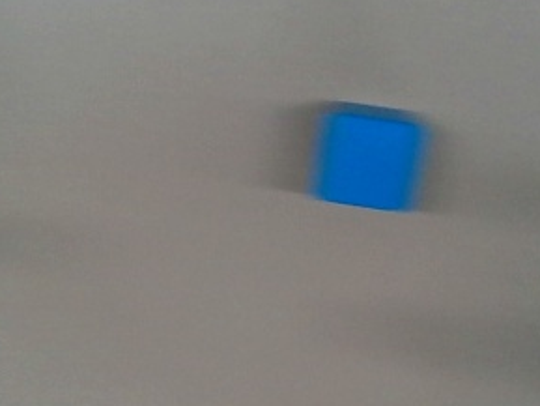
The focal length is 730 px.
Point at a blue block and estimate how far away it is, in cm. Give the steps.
Location: (372, 146)
Edges: (318, 148), (421, 165)
Span in the image = √((421 - 318)² + (165 - 148)²) = 104 px
Physical span ≈ 5.6 cm
Distance from the camera = focal length × physical span / span in the image = 730 × 5.6 / 104 = 39.3 cm
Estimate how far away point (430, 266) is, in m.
0.457
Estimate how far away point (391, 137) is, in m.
0.382
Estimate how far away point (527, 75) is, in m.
0.409
